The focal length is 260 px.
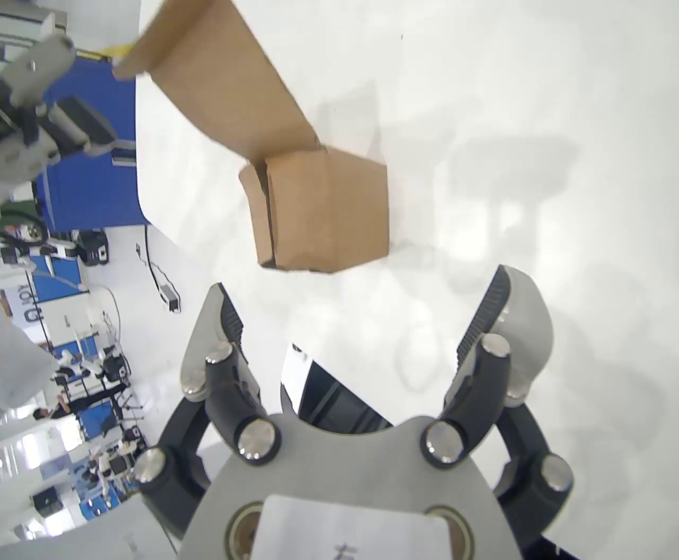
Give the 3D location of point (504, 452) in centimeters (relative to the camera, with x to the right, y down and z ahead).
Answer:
(12.7, 15.3, 20.2)

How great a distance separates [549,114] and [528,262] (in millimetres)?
92

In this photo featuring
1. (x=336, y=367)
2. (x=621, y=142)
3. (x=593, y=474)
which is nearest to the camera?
(x=621, y=142)

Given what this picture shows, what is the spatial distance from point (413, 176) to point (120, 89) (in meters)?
1.20

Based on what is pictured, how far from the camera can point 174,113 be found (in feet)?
1.30

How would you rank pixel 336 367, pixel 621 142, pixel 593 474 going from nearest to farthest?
pixel 621 142 → pixel 593 474 → pixel 336 367

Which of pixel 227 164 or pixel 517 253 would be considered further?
pixel 227 164

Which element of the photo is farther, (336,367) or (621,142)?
(336,367)

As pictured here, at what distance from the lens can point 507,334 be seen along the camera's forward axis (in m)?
0.08

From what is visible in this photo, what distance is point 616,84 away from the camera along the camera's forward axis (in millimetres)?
129

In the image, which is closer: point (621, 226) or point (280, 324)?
point (621, 226)

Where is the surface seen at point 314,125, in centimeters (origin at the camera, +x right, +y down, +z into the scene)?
(-3.5, -13.9, 24.7)

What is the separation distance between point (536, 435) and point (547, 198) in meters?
0.14

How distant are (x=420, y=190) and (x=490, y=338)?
0.15 meters

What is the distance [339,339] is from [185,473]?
220 mm

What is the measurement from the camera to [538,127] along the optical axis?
0.15 meters

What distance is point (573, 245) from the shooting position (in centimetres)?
15.6

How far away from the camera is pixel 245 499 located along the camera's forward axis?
48 mm

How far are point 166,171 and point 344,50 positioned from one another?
0.40 m

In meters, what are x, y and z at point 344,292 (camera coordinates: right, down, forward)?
(-0.004, 0.027, 0.263)

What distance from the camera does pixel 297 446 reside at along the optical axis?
0.06 meters

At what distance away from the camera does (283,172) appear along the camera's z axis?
16.3cm

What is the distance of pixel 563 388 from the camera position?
0.17 metres
